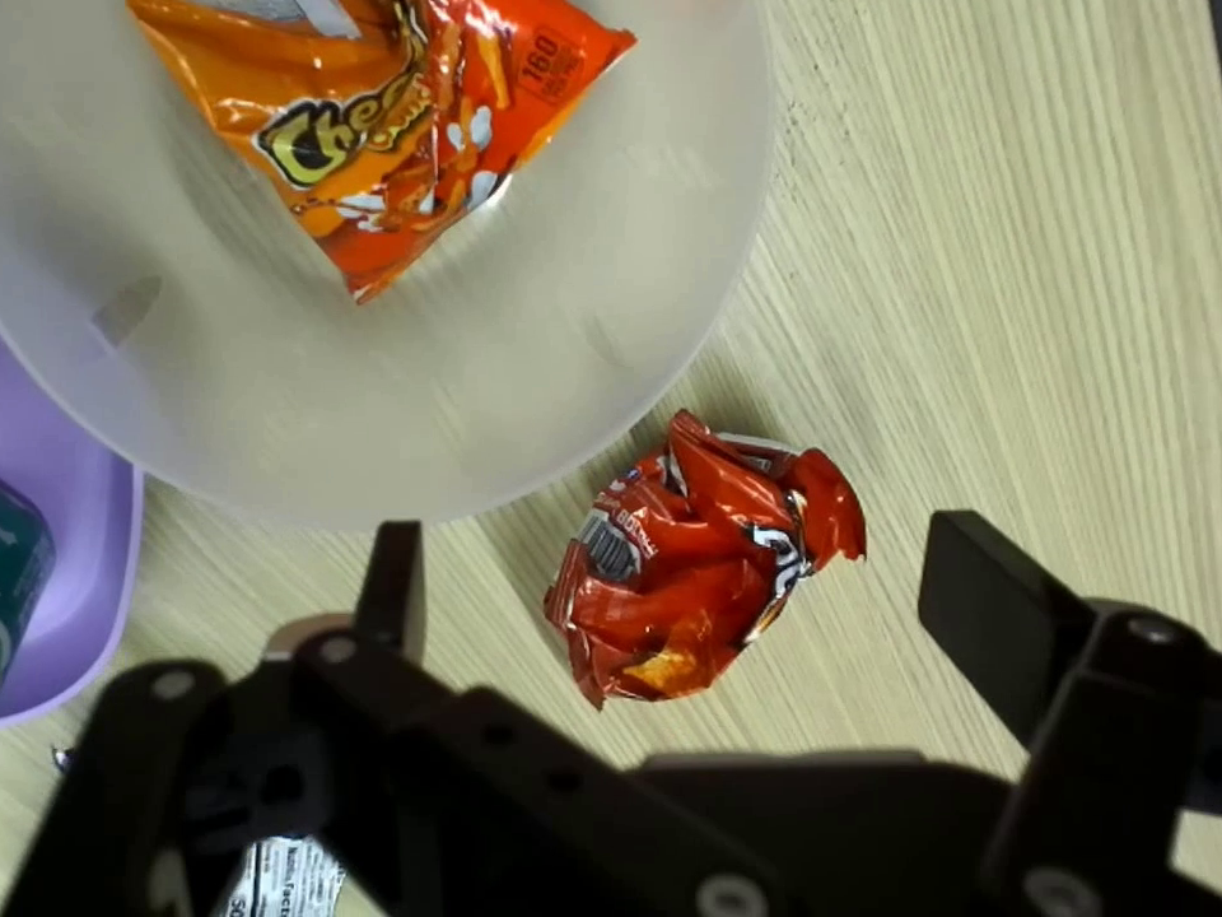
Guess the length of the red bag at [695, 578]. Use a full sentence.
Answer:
The physical length of the red bag at [695, 578] comes to roughly 0.117 metres.
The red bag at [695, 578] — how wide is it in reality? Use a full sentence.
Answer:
The real width of the red bag at [695, 578] is roughly 0.076 metres.
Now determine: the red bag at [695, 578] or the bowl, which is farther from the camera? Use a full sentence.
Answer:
Between the red bag at [695, 578] and the bowl, the more distant from the lens is the red bag.
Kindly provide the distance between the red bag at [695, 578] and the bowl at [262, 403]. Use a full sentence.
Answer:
Measured point to point, the red bag at [695, 578] and the bowl are 0.164 metres apart.
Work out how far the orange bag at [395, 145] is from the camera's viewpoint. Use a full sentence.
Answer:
The camera is separated from the orange bag at [395, 145] by 0.255 metres.
